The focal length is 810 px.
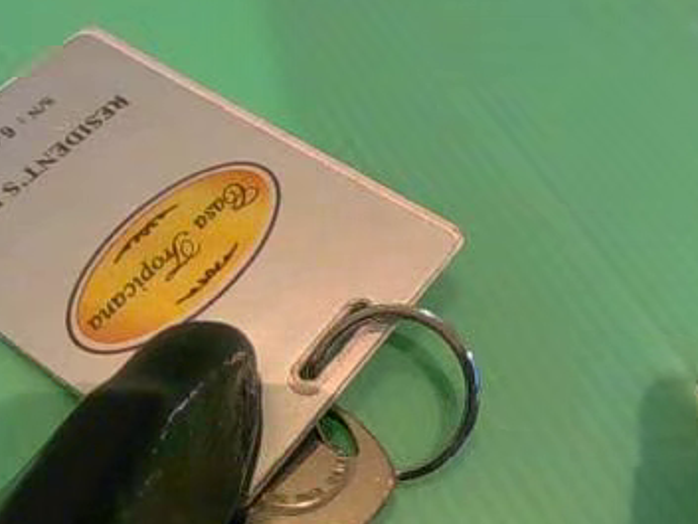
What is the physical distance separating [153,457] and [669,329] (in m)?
0.09

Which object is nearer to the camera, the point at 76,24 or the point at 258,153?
the point at 258,153

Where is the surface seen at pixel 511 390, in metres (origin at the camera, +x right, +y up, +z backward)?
(0.024, -0.019, -0.116)

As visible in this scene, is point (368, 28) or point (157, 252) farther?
point (368, 28)

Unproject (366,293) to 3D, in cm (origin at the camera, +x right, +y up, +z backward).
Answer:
(0.3, -0.5, -11.9)

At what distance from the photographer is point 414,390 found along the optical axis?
11.8cm

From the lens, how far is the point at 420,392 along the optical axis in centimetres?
11.8

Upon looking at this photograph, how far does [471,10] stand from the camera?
17.3 cm

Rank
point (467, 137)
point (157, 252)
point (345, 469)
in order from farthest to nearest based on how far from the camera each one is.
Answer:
point (467, 137)
point (157, 252)
point (345, 469)

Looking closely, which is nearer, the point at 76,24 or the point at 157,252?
the point at 157,252

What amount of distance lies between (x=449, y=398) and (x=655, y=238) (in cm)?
4.8

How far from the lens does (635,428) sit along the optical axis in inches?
4.41

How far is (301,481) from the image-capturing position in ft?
0.34

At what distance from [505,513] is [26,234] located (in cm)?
8.3

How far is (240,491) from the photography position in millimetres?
98

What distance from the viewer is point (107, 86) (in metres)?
0.15

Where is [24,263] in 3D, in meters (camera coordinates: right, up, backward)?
(-0.048, -0.001, -0.127)

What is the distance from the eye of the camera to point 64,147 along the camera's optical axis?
140mm

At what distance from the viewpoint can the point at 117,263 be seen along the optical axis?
0.13 meters

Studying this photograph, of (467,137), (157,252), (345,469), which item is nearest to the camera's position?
(345,469)

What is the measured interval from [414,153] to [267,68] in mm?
35

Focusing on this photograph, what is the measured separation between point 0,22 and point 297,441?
11.0cm
